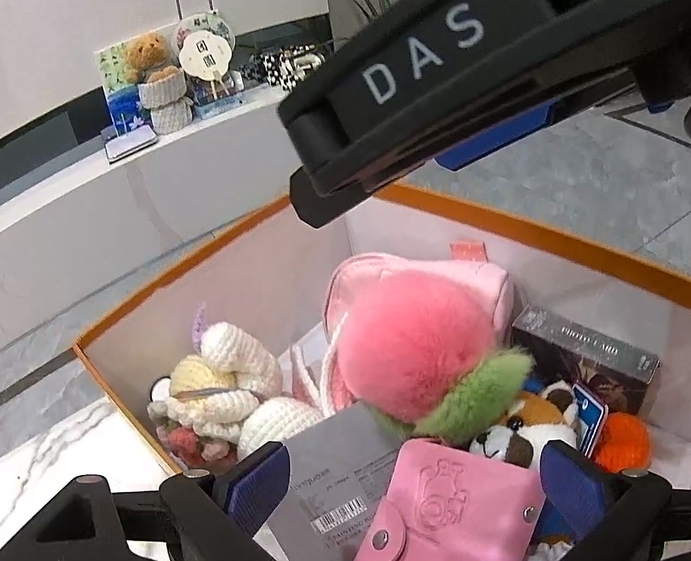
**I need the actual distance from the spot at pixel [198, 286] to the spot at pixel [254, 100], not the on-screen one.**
Roughly 123.0 cm.

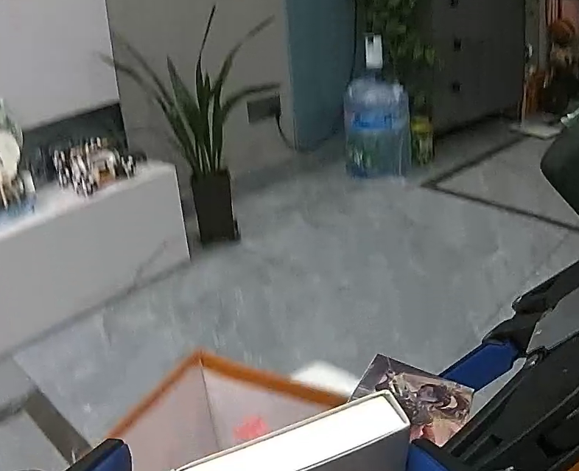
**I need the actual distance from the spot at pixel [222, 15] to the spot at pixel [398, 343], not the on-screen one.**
Roughly 130.8 cm.

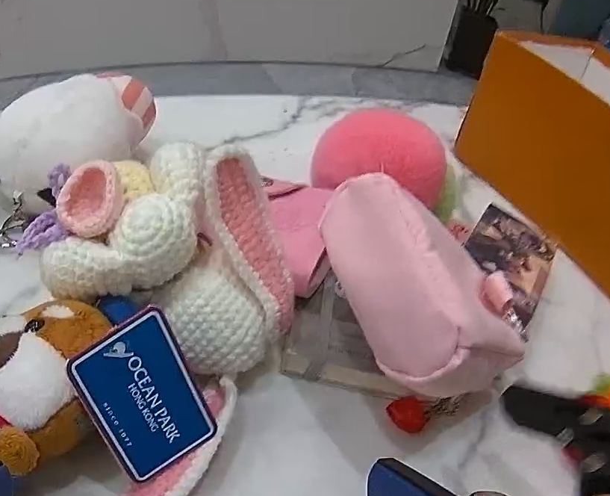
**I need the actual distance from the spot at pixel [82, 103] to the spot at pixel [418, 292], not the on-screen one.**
Roughly 21.1 cm.

